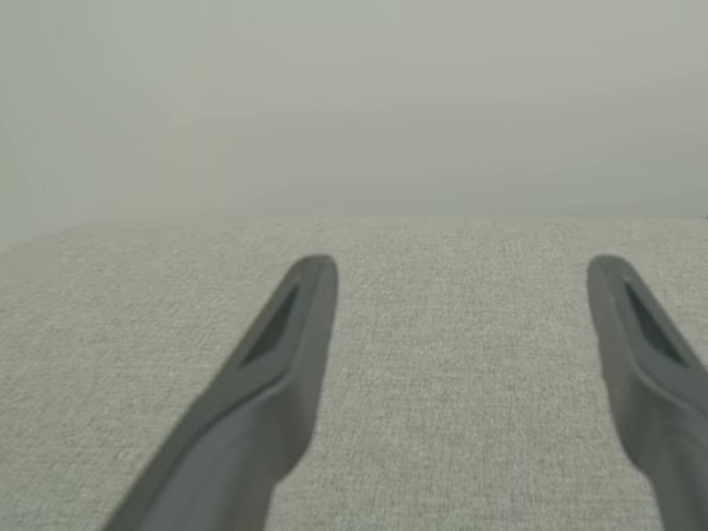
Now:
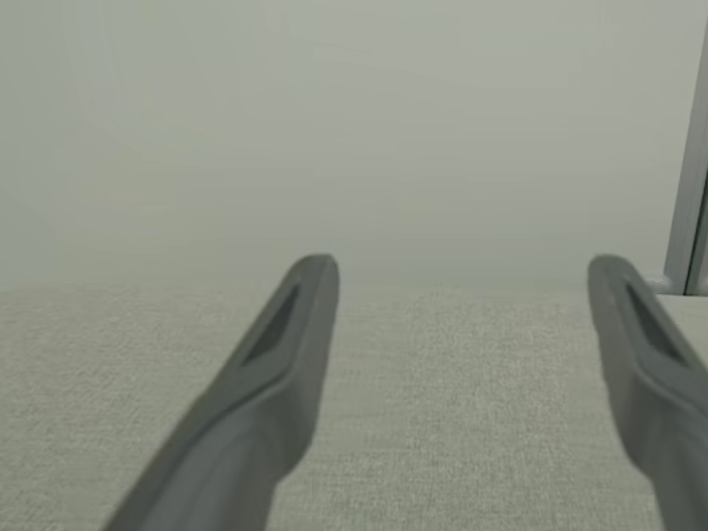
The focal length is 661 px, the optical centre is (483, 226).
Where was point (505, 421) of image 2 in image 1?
[583, 346]
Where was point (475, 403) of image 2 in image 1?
[550, 328]
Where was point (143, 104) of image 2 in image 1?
[193, 41]
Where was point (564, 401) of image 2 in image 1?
hidden
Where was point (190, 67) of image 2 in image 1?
out of view
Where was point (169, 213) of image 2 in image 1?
[224, 152]
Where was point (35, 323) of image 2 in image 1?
[99, 256]
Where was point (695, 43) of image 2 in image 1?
out of view
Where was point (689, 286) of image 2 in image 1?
out of view
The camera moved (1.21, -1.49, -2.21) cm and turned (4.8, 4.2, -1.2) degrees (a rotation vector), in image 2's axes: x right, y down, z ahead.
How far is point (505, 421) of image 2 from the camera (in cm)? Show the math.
In image 1: (583, 346)
Lens distortion: small
With the camera's turn undone = (583, 346) rotated by (-4.8, -4.2, 1.2) degrees = (532, 405)
Shift in x = 532 − 505 = 27 px
Pixels from centre = 532 − 483 = 49 px
Depth = (focal length × move right − pixels from centre × move ahead) ÷ shift = (661 × 1.21 − 49 × (-2.21)) ÷ 27 = (799.81 − (-108.29)) ÷ 27 = 908.1 ÷ 27 = 33.6 cm
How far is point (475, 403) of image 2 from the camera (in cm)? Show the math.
In image 1: (550, 328)
Lens distortion: small
With the camera's turn undone = (550, 328) rotated by (-4.8, -4.2, 1.2) degrees = (499, 386)
Shift in x = 499 − 475 = 24 px
Pixels from centre = 499 − 483 = 16 px
Depth = (focal length × move right − pixels from centre × move ahead) ÷ shift = (661 × 1.21 − 16 × (-2.21)) ÷ 24 = (799.81 − (-35.36)) ÷ 24 = 835.17 ÷ 24 = 34.8 cm
